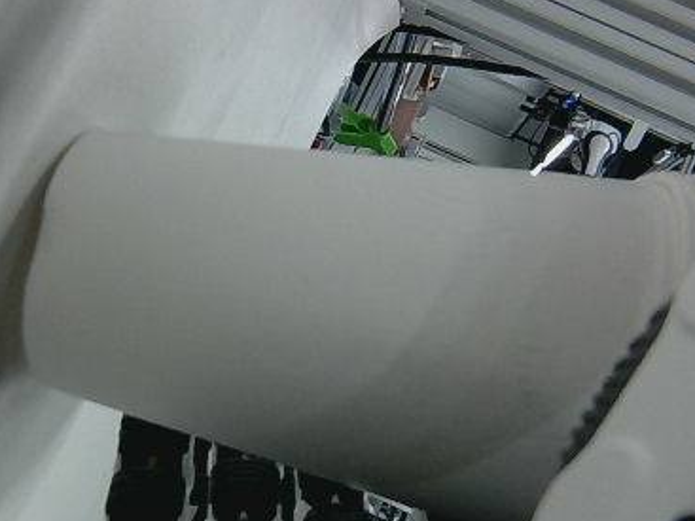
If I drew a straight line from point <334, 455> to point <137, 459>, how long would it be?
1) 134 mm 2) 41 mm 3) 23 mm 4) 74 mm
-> 2)
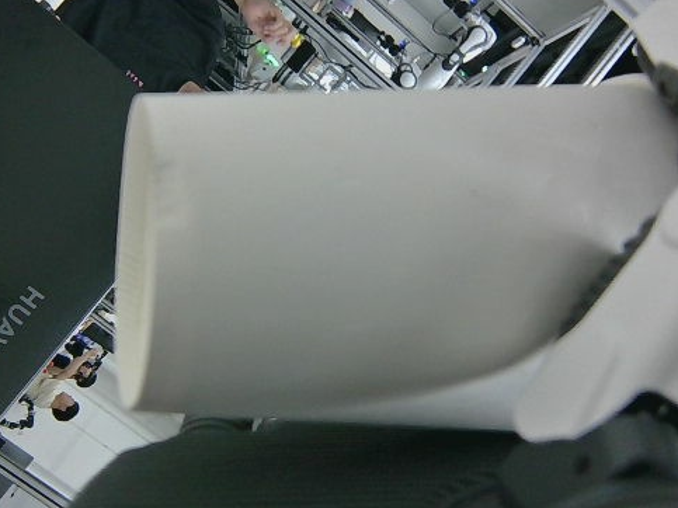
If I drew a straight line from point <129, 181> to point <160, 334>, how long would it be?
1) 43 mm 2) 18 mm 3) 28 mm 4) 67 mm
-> 3)
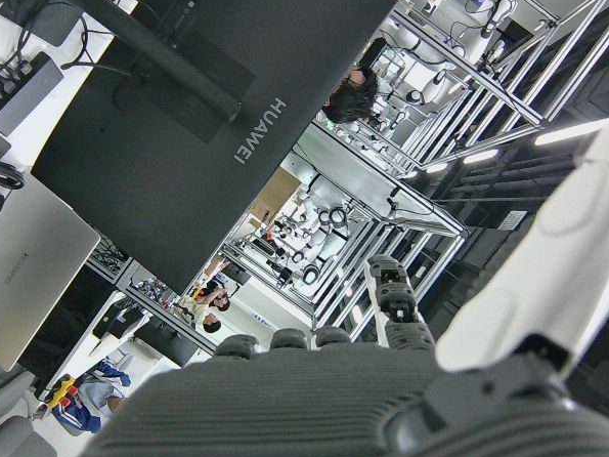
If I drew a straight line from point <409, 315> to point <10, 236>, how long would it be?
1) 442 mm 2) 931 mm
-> 2)
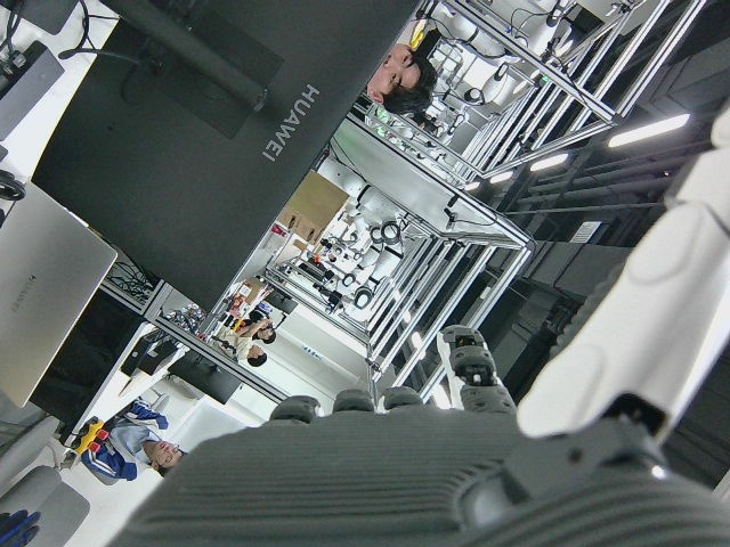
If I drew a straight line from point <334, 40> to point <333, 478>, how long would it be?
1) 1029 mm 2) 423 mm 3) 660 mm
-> 3)
